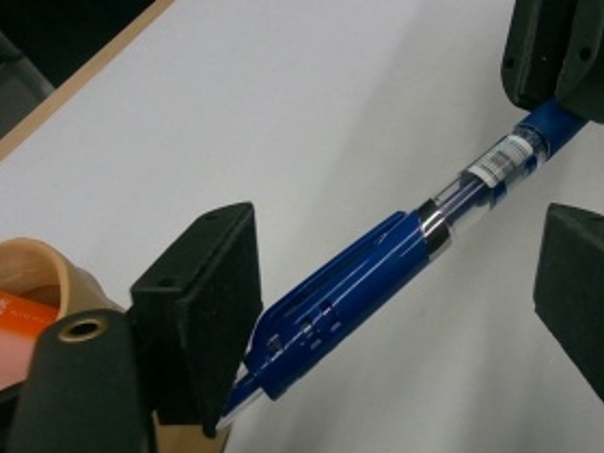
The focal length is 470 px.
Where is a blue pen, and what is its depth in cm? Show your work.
Location: (320, 311)
Opposite edges: (367, 236), (407, 281)
Span in pixels = sqrt((407 - 367)^2 + (281 - 236)^2) = 60 px
Physical span: about 1.3 cm
Distance from the camera = focal length * physical span / span in pixels = 470 * 1.3 / 60 = 10.2 cm
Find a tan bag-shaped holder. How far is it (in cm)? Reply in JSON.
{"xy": [22, 266], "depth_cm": 13.4}
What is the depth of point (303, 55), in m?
0.317
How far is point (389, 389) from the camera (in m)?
0.156
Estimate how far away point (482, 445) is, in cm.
13.7
